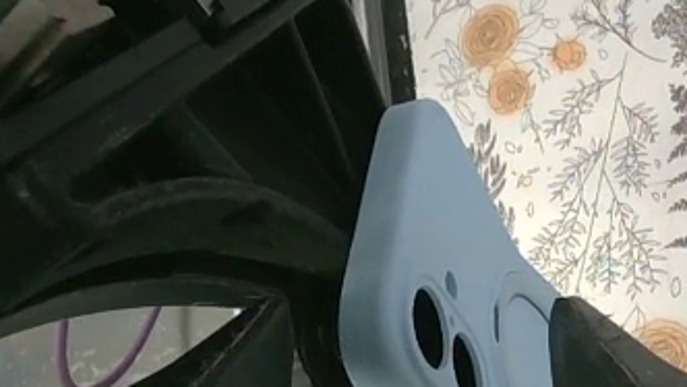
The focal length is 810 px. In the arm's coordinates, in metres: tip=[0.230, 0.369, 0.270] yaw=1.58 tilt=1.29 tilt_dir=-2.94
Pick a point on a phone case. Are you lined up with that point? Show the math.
Phone case: pixel (445, 342)
Where the gripper would land if it went straight down: (414, 321)
Offset right in the image ≈ 0.000 m
Offset up in the image ≈ -0.002 m
Image right, in the arm's axes = (cos(yaw), sin(yaw)) = (cos(1.58), sin(1.58)) = (-0.009, 1.000)
Image up, in the arm's axes = (-sin(yaw), cos(yaw)) = (-1.000, -0.009)
Move = offset right × image right + offset up × image up = 0.000 × (-0.009, 1.000) + (-0.002) × (-1.000, -0.009) = (0.002, 0.000) m
New position = tip + move = (0.230, 0.369) + (0.002, 0.000) = (0.232, 0.369) m
Length of the move = √(0.002² + 0.000²) = 0.002 m
Lined up (within 0.02 m)? 0.002 < 0.02, so yes
